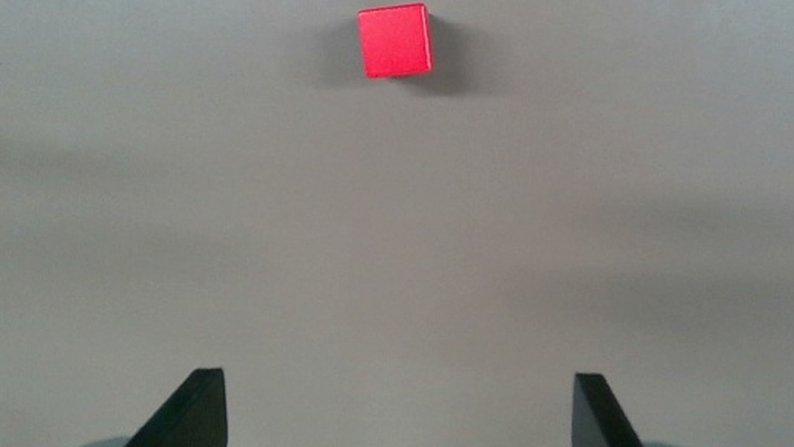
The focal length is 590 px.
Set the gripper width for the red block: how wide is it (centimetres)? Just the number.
5.0

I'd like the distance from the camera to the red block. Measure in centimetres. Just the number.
43.8

